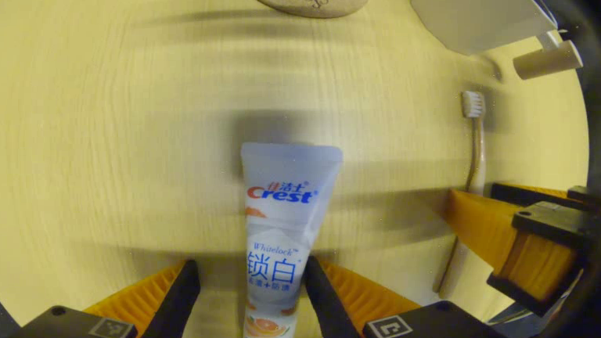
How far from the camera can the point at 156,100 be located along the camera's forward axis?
118 mm

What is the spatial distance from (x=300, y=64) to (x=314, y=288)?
0.469 ft

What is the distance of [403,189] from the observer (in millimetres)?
156

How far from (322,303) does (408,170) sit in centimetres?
10.6

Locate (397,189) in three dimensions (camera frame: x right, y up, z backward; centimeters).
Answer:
(6.5, -1.6, -15.5)

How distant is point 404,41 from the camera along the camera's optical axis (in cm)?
14.7

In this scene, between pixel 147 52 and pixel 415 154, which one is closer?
pixel 147 52

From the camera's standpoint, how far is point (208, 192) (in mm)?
130

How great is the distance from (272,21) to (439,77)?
0.422 feet

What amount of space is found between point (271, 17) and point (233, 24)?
0.081 feet

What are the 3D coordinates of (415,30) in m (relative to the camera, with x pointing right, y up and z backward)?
(0.097, 0.116, -0.149)

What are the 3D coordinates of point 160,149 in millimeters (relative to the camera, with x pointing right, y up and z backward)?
(-78, 12, -122)

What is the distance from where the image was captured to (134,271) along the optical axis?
12.5 cm

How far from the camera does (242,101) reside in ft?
0.42

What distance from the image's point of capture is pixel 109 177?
0.12 meters

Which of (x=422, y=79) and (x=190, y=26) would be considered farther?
(x=422, y=79)

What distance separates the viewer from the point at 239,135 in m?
0.13

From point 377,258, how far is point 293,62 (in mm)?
155

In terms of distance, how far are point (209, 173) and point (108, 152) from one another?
0.216 feet

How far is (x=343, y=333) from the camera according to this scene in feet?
0.25
